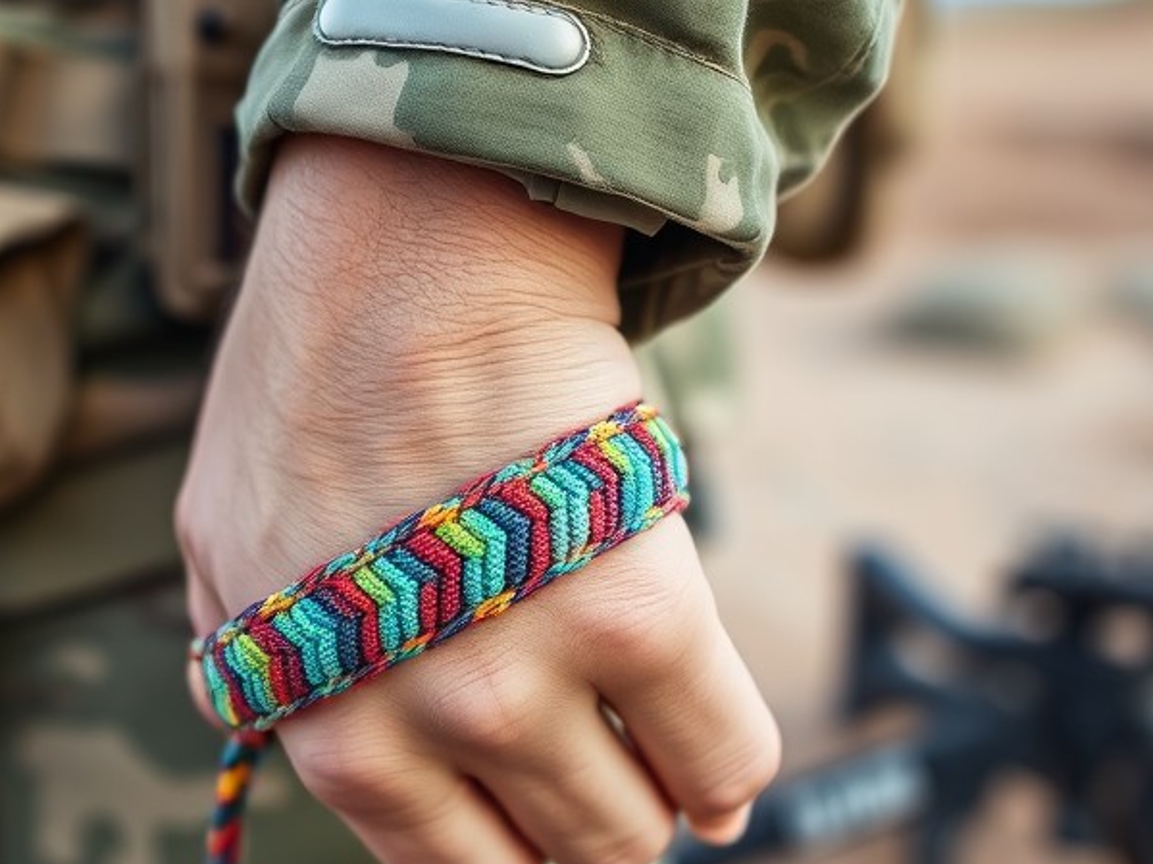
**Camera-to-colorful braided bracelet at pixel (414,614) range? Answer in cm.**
28.4 centimetres

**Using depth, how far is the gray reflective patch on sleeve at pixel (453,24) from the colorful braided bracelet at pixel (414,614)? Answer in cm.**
9.2 centimetres

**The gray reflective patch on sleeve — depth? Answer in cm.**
28.1 centimetres

